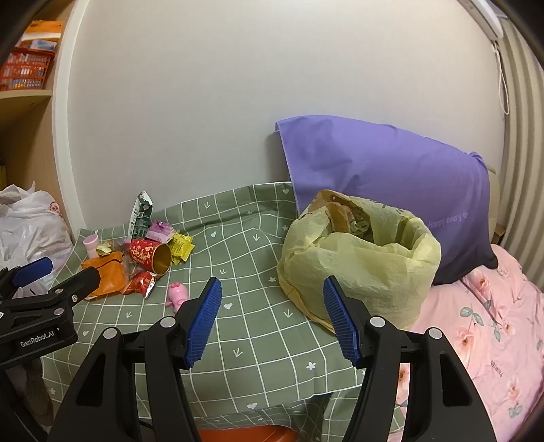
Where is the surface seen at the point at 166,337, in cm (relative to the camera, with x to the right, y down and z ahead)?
(-3.9, 4.0, 6.3)

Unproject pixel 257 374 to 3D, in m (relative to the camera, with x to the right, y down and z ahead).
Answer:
(-0.019, 0.196, 0.234)

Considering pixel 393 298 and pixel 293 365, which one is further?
pixel 293 365

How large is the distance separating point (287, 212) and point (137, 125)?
17.08 inches

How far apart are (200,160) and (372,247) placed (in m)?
0.418

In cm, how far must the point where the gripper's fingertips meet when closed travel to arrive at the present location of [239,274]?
30.6

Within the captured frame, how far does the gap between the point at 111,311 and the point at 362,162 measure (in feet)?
2.016

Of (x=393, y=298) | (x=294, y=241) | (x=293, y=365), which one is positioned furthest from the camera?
(x=294, y=241)

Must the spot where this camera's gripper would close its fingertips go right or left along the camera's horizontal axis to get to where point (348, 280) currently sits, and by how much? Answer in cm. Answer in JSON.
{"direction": "right", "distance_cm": 9.2}

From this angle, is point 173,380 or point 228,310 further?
point 228,310

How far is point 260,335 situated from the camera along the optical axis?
28.9 centimetres

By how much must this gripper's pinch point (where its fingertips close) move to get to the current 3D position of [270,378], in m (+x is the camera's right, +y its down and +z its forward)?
(-0.003, 0.167, 0.103)

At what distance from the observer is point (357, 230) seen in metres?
0.367

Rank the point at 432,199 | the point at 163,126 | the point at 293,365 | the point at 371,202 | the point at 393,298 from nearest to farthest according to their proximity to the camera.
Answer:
the point at 393,298, the point at 293,365, the point at 371,202, the point at 163,126, the point at 432,199

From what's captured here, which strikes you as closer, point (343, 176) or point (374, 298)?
point (374, 298)

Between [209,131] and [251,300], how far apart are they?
382 mm

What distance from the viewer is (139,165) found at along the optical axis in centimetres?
43.3

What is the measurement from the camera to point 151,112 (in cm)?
38.1

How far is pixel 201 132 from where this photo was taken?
44.0 cm

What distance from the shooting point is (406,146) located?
46.7 cm

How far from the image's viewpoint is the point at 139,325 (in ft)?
0.925

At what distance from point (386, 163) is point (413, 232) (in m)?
0.217

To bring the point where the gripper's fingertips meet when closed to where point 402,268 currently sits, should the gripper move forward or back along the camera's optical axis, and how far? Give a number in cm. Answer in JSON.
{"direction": "forward", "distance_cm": 8.4}

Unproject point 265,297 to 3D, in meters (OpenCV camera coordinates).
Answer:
(-0.012, 0.122, 0.358)

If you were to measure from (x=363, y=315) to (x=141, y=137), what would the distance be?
0.544 meters

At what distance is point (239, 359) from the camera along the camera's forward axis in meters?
0.251

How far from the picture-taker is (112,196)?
0.442m
